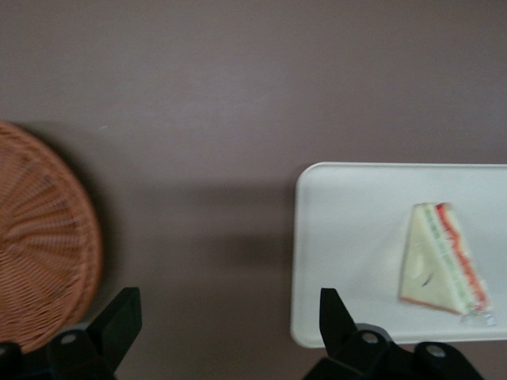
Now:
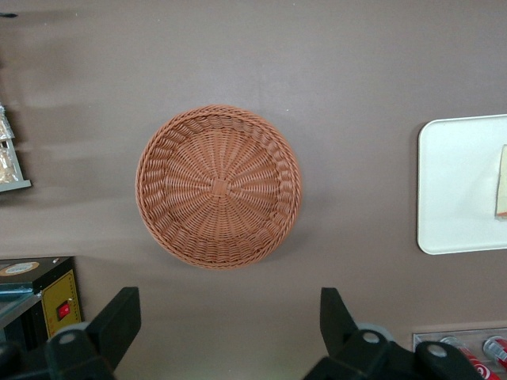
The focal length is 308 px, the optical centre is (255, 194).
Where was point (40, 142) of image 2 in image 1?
out of view
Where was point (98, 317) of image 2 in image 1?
on the gripper
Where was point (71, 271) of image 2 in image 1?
out of view
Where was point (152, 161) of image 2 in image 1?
out of view
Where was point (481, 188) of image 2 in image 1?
[381, 260]
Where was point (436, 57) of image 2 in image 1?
[328, 72]
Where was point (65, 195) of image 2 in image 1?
out of view
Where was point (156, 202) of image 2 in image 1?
out of view
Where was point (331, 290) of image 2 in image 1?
on the gripper
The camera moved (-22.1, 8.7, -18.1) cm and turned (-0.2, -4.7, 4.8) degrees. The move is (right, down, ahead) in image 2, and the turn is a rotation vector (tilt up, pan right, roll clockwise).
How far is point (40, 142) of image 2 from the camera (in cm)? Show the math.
Match in image 1: out of view, so can't triangulate
Depth by eye ~ 57.3 cm
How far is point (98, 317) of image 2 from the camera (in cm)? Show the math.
Match in image 1: it moves with the camera, so can't triangulate
Depth by eye ~ 11.9 cm
